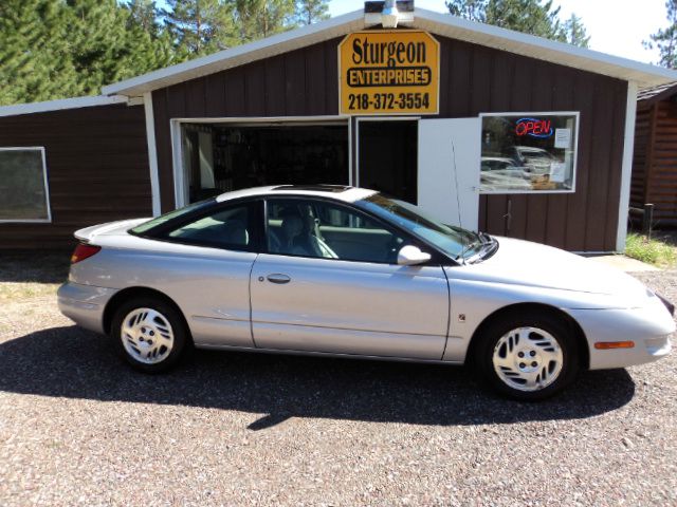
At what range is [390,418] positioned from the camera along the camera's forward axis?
12.0 feet

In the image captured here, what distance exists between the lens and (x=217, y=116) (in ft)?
29.3

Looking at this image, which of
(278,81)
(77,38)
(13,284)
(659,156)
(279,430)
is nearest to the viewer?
(279,430)

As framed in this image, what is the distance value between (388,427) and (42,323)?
160 inches

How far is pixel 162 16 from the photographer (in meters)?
35.2

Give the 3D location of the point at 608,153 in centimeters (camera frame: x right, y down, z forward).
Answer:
(424, -157, 865)

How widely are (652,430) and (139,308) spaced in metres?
3.68

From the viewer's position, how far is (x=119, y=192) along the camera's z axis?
9461 millimetres

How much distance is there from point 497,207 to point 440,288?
18.3 feet

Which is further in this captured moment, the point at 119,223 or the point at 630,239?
the point at 630,239

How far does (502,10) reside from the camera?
39375 mm

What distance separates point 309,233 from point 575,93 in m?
6.24

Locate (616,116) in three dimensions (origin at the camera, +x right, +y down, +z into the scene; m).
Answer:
(4.30, -2.12, 8.52)

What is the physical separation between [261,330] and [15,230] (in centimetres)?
783

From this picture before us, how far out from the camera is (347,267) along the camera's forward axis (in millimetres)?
3928

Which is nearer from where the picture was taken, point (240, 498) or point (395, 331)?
point (240, 498)

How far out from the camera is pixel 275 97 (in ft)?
28.9

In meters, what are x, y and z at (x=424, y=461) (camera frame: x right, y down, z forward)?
(0.49, 1.19, 3.15)

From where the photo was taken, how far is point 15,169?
31.8ft

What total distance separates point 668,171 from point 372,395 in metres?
10.9

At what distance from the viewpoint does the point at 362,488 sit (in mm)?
2904

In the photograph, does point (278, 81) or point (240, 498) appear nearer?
point (240, 498)

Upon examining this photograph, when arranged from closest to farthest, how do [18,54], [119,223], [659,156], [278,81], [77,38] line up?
[119,223] → [278,81] → [659,156] → [18,54] → [77,38]
